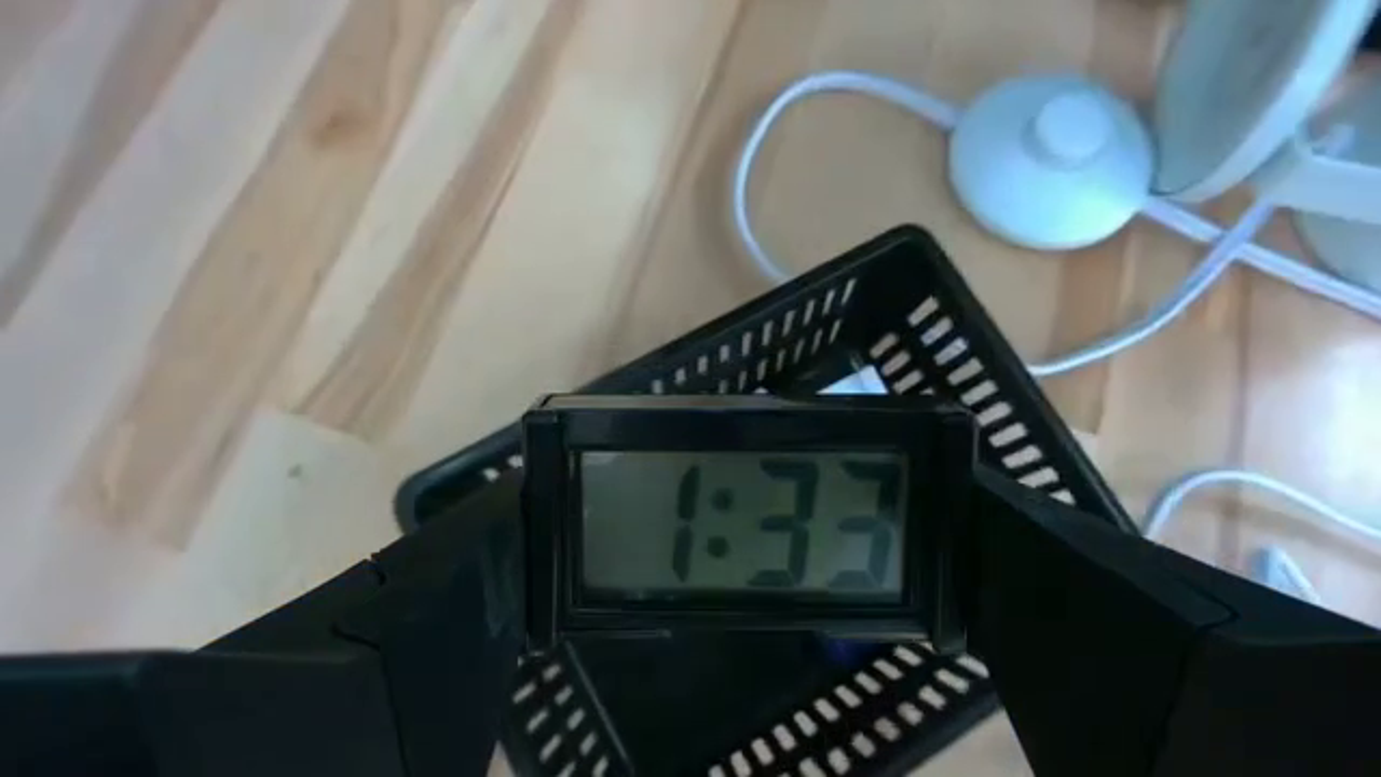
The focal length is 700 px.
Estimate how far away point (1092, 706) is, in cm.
7.1
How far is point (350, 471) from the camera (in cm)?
21.5
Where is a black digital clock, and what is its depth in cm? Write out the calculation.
Pixel: (756, 510)
Endpoints: (748, 395), (749, 628)
Size in pixels = sqrt((749 - 748)^2 + (628 - 395)^2) = 233 px
Real size: about 3.1 cm
Depth = focal length * real size / size in pixels = 700 * 3.1 / 233 = 9.3 cm
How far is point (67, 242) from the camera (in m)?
0.229
